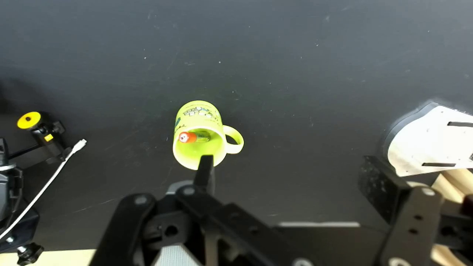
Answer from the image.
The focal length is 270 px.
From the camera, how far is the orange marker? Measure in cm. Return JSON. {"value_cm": 39.2}
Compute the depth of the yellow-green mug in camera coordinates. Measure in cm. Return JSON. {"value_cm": 44.0}
